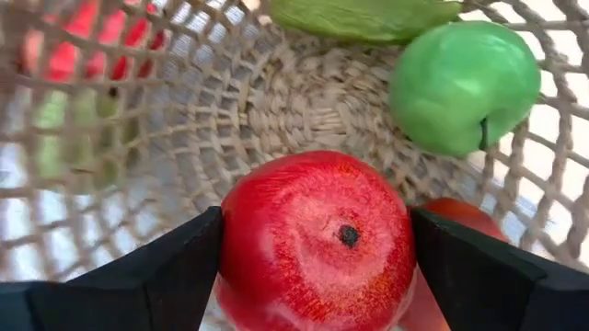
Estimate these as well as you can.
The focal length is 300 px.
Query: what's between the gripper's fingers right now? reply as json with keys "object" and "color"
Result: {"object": "round fruit", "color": "red"}
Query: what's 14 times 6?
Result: 84
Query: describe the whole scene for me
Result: a gripper with dark fingers is over a woven, open-mesh basket, with a shiny red round fruit between its fingers. a round green fruit, a long green item and another reddish fruit are also in the basket. some blurry red and green things show through the mesh on the left.
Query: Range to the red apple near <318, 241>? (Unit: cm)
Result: 9.0 cm
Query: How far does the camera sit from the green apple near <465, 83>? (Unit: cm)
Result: 16.6 cm
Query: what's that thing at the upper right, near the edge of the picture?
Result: a round green fruit, like an apple
